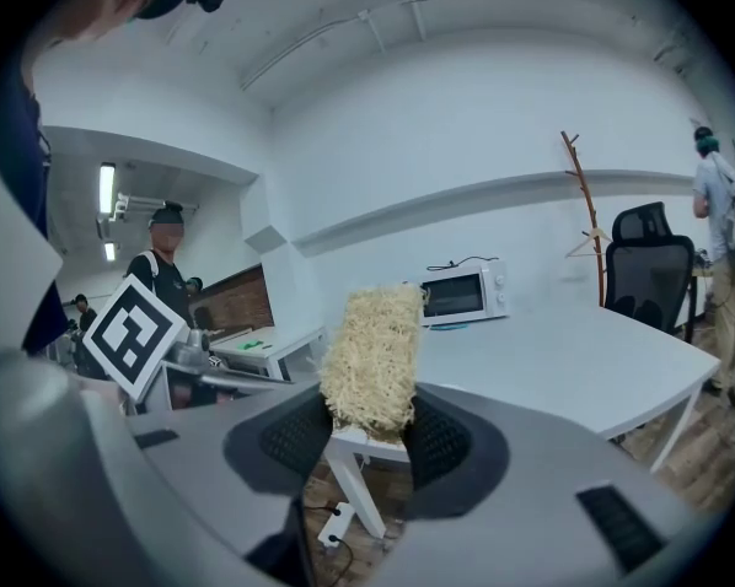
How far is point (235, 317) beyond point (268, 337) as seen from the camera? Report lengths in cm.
101 centimetres.
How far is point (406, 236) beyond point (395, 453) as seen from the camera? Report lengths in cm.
103 centimetres.
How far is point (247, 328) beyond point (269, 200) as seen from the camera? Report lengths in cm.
81 centimetres.
